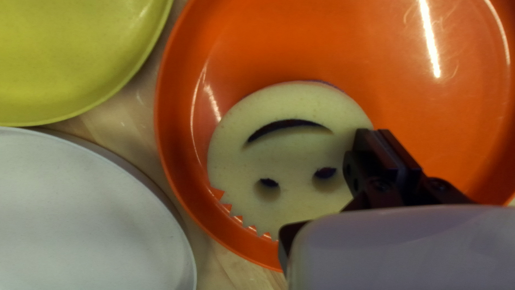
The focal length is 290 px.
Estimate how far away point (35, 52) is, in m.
0.187
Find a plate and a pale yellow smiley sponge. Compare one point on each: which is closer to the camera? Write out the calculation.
Plate: pixel (300, 43), depth ≈ 17.9 cm
Pale yellow smiley sponge: pixel (284, 110), depth ≈ 15.1 cm
Compare the depths: 15.1 < 17.9
Closer to the camera: pale yellow smiley sponge
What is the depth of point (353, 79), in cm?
18.8
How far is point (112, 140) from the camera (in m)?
0.218
